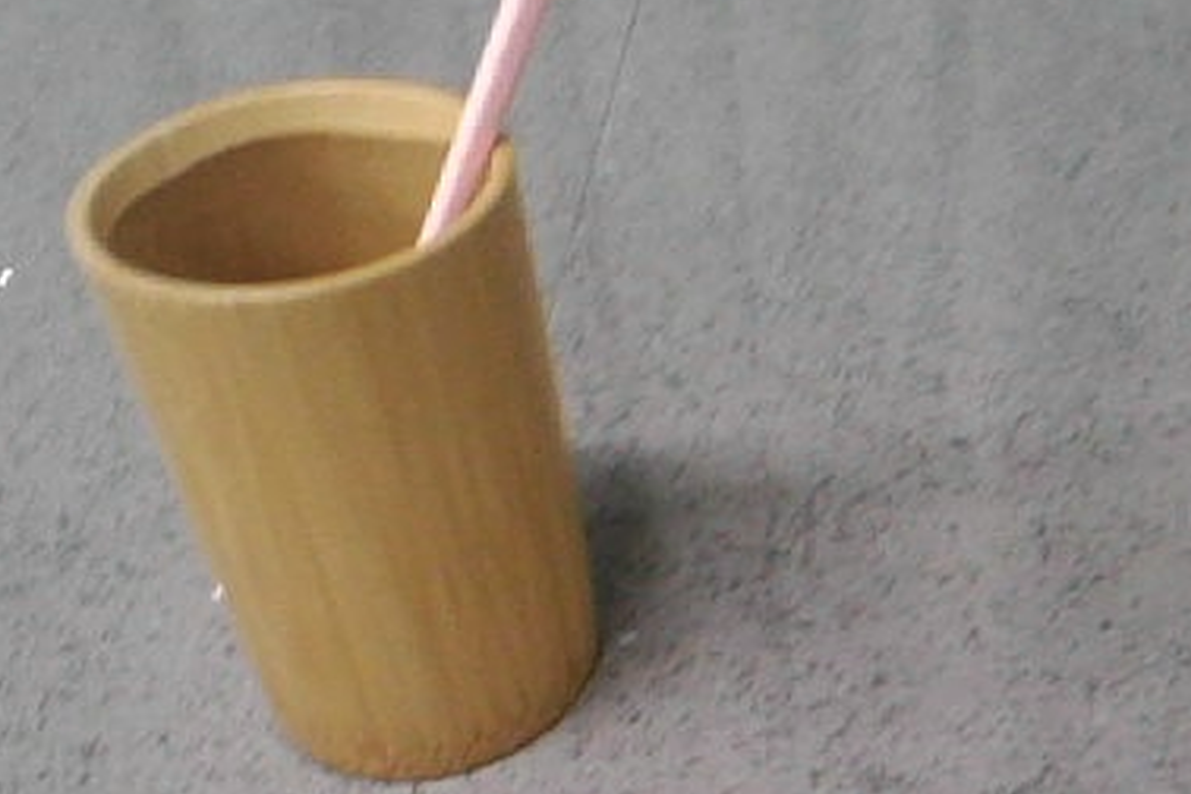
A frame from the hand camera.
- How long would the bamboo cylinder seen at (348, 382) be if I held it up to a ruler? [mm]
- I'd put the bamboo cylinder seen at (348, 382) at 149 mm.
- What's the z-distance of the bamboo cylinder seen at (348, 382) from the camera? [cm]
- 27.4 cm from the camera.
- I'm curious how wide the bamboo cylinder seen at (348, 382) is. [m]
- It measures about 0.076 m.
